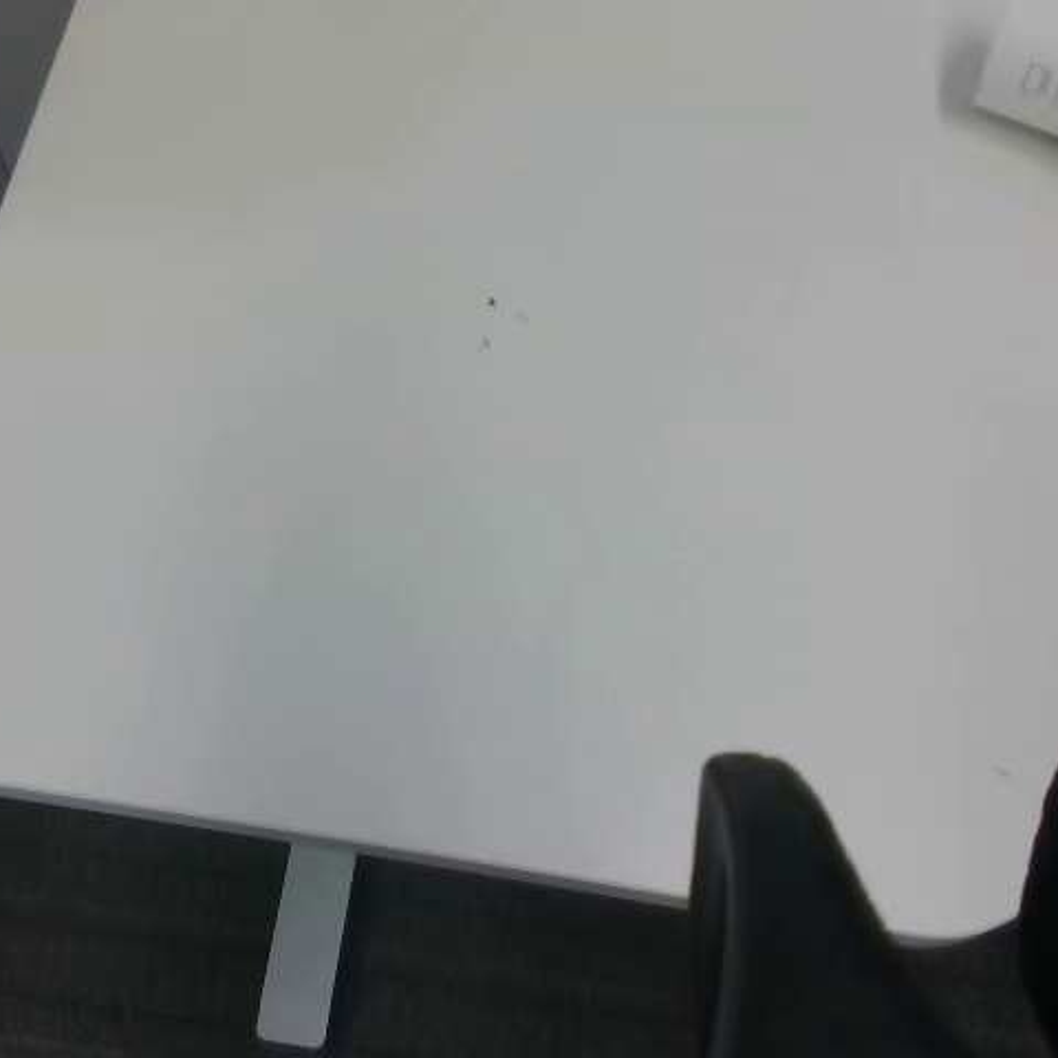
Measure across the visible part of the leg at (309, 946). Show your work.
Actual size ≈ 7.0 cm
Edge pixels: (273, 940), (338, 951)
Size in the image = √((338 − 273)² + (951 − 940)²) = 66 px
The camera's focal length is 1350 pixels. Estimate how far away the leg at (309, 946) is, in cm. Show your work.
Depth = focal length × actual size ÷ size in the image = 1350 × 7.0 ÷ 66 = 143.2 cm
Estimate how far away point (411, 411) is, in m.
0.562
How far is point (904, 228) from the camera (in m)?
0.600
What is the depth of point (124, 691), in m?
0.512
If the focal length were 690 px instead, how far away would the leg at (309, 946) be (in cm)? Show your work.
Depth = focal length × actual size ÷ size in the image = 690 × 7.0 ÷ 66 = 73.2 cm
